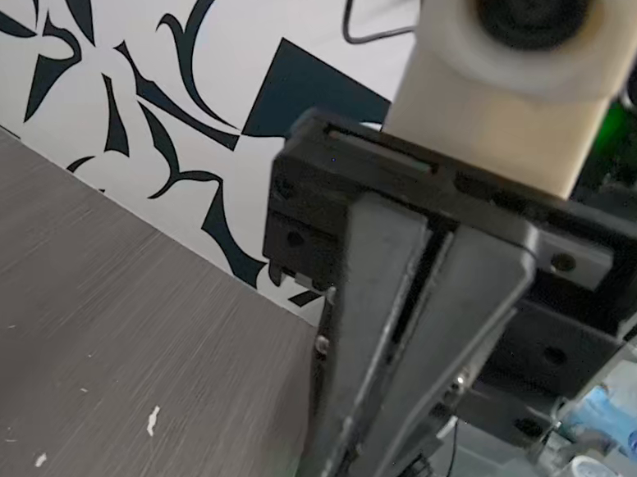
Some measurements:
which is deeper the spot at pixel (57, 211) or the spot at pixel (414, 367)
The farther one is the spot at pixel (57, 211).
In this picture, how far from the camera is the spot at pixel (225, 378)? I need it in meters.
0.612 meters.
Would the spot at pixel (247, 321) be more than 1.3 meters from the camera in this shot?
No
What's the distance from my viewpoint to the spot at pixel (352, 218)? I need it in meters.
It's roughly 0.145 meters from the lens.
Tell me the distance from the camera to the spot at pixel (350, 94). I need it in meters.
0.723 meters or so.
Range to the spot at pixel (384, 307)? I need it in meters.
Maybe 0.133 meters.
